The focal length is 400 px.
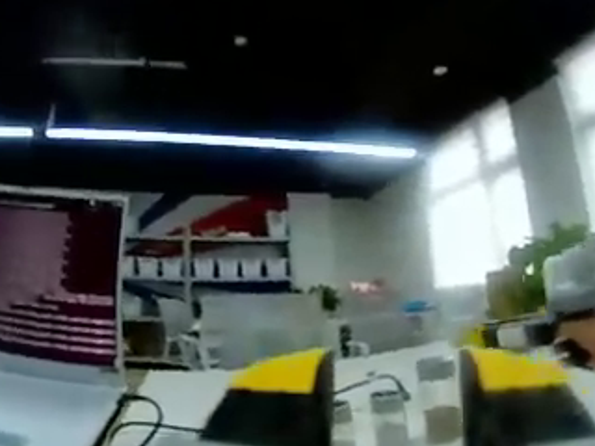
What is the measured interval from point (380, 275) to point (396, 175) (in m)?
1.510

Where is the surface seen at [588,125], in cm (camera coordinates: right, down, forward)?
(218.7, -72.1, 227.5)

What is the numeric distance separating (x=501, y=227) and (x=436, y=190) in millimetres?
1191

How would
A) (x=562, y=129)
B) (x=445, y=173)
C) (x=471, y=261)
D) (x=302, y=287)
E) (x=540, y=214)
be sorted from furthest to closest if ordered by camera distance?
(x=302, y=287) > (x=445, y=173) > (x=471, y=261) > (x=540, y=214) > (x=562, y=129)

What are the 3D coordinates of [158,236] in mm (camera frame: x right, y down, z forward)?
(-1963, 227, 5223)

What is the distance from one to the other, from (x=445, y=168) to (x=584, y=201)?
1.987 metres

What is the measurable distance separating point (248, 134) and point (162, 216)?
2022 millimetres

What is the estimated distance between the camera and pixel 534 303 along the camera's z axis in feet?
3.372

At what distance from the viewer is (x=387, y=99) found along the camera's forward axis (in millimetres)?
3685

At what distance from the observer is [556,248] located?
1.000 meters

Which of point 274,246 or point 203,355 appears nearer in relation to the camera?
point 203,355

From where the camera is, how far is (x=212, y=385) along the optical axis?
3.196 feet

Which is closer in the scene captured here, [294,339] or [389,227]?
[294,339]

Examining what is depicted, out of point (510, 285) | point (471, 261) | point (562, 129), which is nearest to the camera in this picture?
point (510, 285)

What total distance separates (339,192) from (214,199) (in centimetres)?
191.3

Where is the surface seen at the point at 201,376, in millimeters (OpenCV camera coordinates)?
(-313, 465, 1105)

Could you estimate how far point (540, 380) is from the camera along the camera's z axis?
9.0 cm

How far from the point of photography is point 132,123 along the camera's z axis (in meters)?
4.008

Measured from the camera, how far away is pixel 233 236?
537.4 cm

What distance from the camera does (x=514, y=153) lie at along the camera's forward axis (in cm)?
313.8

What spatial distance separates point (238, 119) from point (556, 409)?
4238mm

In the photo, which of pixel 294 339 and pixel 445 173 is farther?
pixel 445 173

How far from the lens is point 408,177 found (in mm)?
5053
